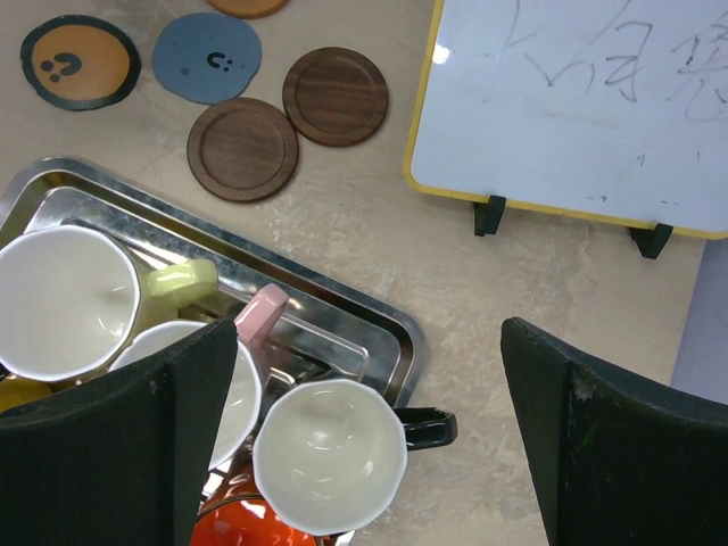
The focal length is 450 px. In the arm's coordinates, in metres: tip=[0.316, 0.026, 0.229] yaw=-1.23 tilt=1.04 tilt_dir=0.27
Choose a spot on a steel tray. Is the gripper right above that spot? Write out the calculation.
Steel tray: at (354, 305)
Where the gripper would land: (342, 337)
Gap right in the image ≈ 0.009 m
Gap up in the image ≈ 0.025 m
Image right, in the arm's axes = (cos(yaw), sin(yaw)) = (cos(-1.23), sin(-1.23)) = (0.334, -0.942)
Image up, in the arm's axes = (-sin(yaw), cos(yaw)) = (0.942, 0.334)
Move = gap right × image right + gap up × image up = 0.009 × (0.334, -0.942) + 0.025 × (0.942, 0.334) = (0.027, 0.000) m
Goal = tip + move = (0.316, 0.026) + (0.027, 0.000) = (0.343, 0.026) m
Distance to move = √(0.027² + 0.000²) = 0.027 m
Lined up (within 0.02 m)? 0.027 ≥ 0.02, so no
